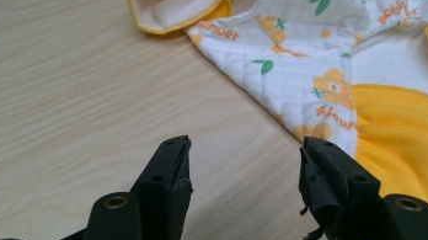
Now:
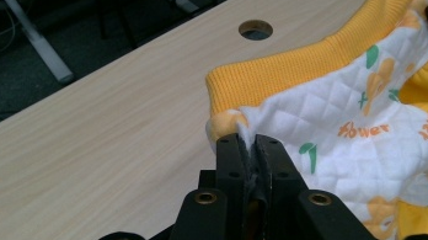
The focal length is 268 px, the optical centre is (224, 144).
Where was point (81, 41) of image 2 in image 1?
out of view
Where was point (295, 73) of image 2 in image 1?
out of view
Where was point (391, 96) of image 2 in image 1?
out of view
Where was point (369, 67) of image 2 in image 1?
out of view
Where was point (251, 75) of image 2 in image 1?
out of view
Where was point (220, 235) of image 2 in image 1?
on the gripper
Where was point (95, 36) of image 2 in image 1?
out of view
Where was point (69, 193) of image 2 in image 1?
out of view
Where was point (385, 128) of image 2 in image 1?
out of view
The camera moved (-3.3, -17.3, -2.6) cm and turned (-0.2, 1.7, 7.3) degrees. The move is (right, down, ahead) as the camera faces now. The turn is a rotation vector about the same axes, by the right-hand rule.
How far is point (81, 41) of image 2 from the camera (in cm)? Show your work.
Same point in image 1: out of view, so can't triangulate
Estimated depth ≈ 133.6 cm
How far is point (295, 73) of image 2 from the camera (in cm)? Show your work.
Same point in image 1: out of view, so can't triangulate
Estimated depth ≈ 10.4 cm
